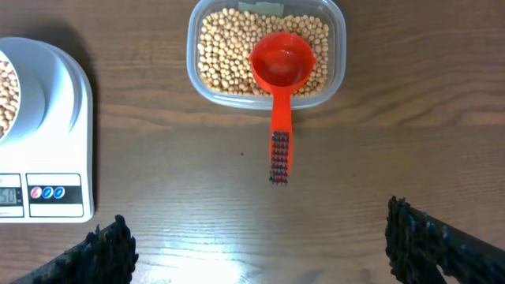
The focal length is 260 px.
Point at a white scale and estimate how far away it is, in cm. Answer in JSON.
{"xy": [46, 192], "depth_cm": 30.9}
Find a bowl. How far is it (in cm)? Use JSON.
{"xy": [28, 115], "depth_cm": 26.1}
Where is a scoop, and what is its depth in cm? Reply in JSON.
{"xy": [282, 60], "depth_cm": 27.3}
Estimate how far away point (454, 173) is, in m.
0.323
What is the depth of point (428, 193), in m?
0.323
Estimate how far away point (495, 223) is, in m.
0.322
